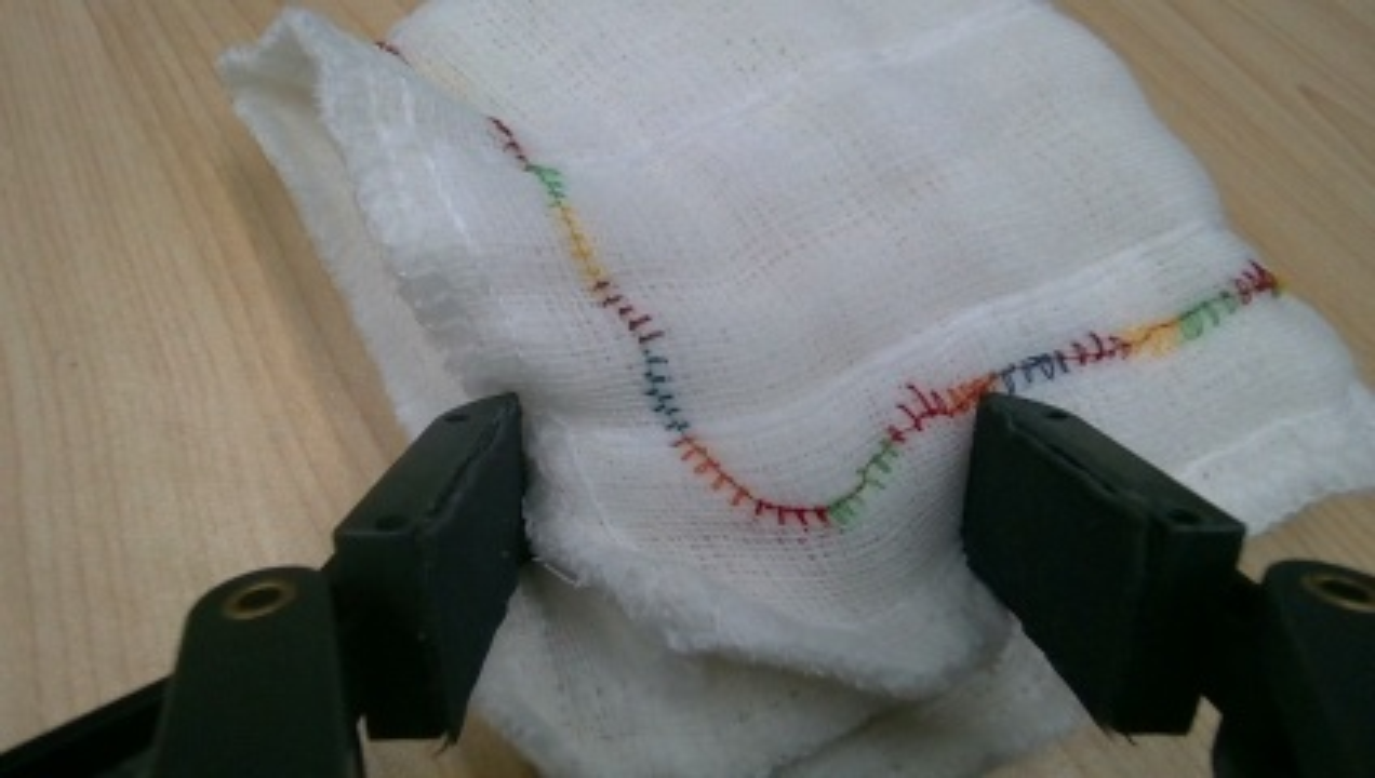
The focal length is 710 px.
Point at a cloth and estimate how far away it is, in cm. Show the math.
Location: (750, 225)
Edge pixels: (390, 387), (1360, 387)
Apparent size = 1360 - 390 = 970 px
True size ≈ 14.3 cm
Depth = focal length · true size / apparent size = 710 · 14.3 / 970 = 10.5 cm
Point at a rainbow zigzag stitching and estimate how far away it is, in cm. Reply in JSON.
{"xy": [1152, 338], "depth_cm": 10.0}
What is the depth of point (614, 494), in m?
0.085
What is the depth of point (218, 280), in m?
0.121
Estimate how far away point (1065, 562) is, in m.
0.073
